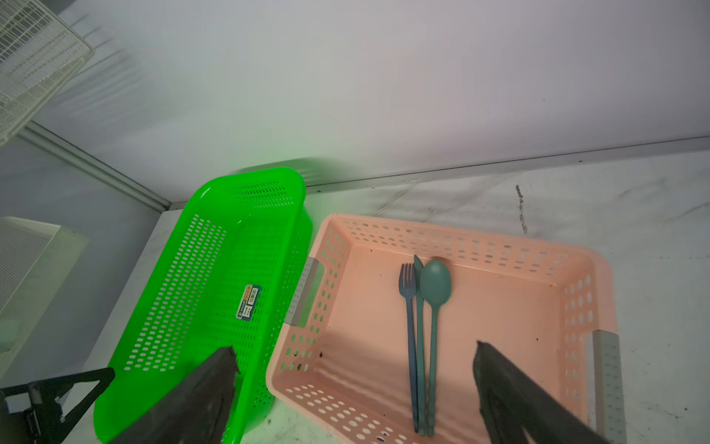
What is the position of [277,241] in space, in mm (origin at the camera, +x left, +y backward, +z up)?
(136, -466, -47)

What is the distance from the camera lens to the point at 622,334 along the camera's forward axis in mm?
243

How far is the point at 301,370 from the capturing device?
31.2 centimetres

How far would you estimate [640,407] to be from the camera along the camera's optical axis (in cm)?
21.9

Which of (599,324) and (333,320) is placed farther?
(333,320)

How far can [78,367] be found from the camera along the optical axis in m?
0.54

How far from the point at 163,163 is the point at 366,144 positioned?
1.517ft

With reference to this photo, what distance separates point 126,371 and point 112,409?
1.76 inches

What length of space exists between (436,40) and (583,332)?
29.5 cm

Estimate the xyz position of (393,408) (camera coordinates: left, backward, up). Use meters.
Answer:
(-0.049, -0.285, -0.207)

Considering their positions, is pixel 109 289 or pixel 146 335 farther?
pixel 109 289

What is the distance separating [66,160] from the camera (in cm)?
54.2

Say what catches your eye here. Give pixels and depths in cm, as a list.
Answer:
- pink basket (460, 238): 28.0 cm
- utensils (420, 337): 30.5 cm

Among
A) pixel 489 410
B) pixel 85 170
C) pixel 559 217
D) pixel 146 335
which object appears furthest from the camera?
pixel 85 170

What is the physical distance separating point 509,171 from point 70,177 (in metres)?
0.88

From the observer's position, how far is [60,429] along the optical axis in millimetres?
265

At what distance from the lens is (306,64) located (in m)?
0.31

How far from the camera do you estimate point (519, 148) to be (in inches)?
14.35
